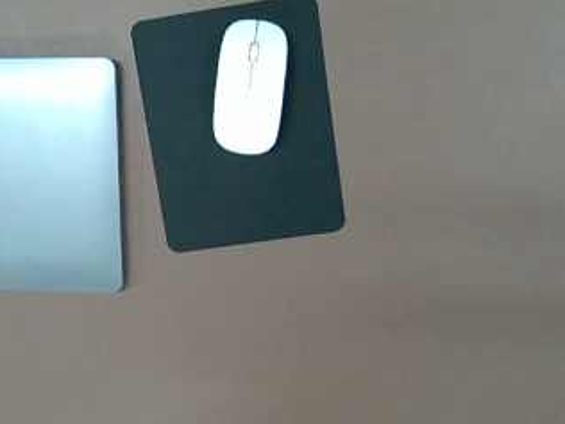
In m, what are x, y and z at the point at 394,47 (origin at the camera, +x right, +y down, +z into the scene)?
(0.096, -0.141, 0.604)

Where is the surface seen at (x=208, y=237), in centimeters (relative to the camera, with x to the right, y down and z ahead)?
(-6.8, 2.3, 63.2)

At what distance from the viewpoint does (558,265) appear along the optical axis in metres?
0.63

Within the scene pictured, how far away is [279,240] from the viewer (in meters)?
0.63

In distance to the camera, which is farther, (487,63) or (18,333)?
(18,333)

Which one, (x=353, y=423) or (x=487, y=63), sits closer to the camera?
(x=487, y=63)

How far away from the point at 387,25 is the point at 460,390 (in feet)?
1.11

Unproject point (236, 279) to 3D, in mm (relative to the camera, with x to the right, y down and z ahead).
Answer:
(-42, 63, 638)

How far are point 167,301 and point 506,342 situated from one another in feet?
1.04

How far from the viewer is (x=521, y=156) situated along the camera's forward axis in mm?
616

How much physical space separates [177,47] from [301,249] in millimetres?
210

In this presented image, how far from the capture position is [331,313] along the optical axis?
641 mm

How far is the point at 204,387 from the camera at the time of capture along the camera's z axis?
2.148 ft

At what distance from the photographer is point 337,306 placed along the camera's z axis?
640 millimetres

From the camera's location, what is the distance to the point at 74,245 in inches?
24.81

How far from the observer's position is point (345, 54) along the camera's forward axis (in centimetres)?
60.6

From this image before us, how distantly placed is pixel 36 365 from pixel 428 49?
0.47 metres

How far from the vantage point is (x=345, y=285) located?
2.089 feet

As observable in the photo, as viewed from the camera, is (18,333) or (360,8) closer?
(360,8)

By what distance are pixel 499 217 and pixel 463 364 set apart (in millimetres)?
141

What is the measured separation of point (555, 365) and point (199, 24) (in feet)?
1.47
